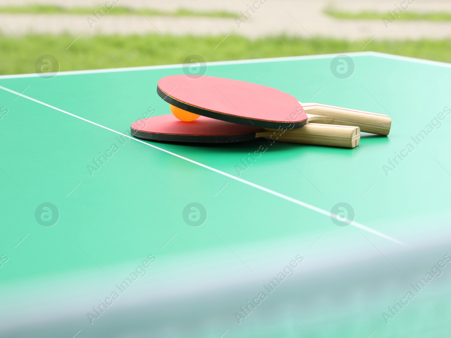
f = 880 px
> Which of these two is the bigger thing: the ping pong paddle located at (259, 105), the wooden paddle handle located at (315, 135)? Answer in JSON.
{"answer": "ping pong paddle"}
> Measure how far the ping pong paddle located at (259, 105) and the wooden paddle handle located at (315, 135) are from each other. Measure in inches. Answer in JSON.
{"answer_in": 2.5}
